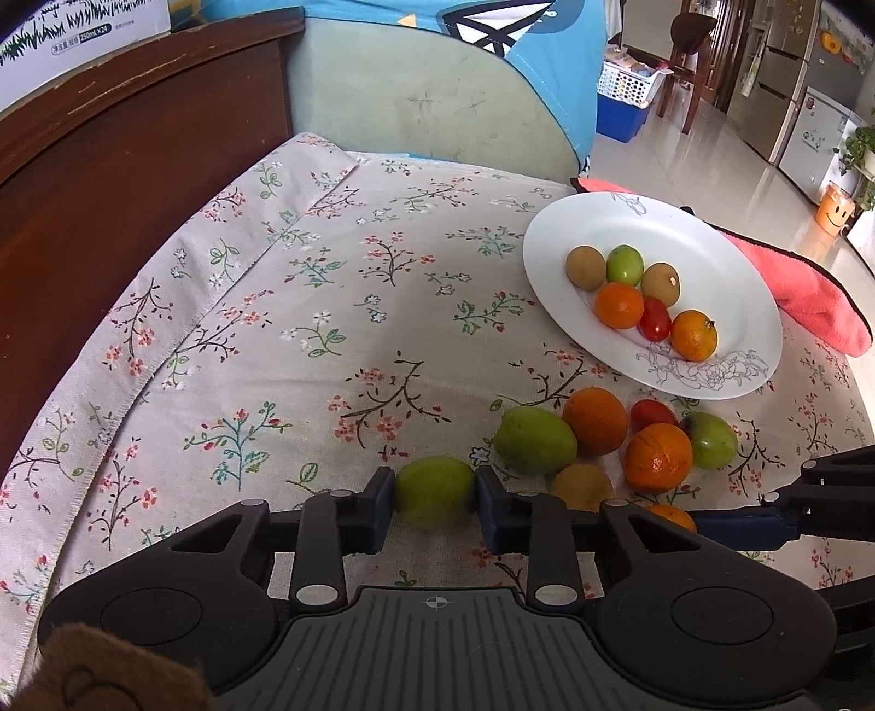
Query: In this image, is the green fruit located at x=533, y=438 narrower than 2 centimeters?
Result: No
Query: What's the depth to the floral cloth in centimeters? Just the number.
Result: 23.2
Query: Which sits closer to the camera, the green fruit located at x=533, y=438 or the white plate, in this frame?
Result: green fruit
